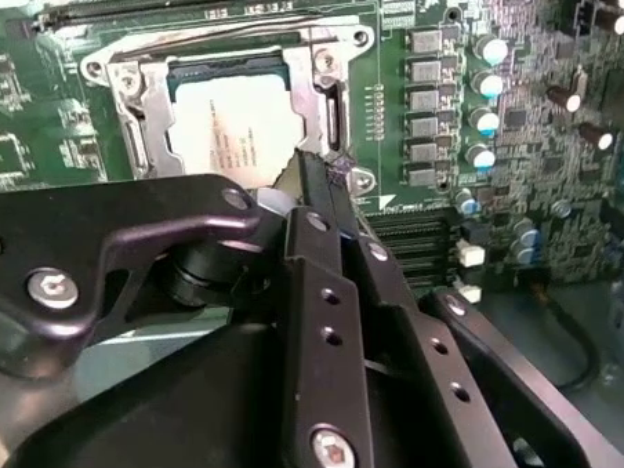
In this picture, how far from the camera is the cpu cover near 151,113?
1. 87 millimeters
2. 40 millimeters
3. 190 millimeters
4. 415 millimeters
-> 3
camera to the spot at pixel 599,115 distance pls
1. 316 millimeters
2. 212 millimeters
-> 2
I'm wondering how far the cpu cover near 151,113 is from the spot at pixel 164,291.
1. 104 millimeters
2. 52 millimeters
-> 1
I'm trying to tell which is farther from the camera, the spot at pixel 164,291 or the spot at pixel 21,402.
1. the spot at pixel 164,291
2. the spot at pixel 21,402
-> 1
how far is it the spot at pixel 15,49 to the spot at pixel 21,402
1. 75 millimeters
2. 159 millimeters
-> 2
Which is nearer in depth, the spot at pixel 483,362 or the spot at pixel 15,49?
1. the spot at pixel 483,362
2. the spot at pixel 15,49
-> 1
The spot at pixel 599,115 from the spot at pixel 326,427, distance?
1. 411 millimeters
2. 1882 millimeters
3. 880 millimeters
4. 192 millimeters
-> 4
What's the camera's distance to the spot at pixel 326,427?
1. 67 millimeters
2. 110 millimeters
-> 1
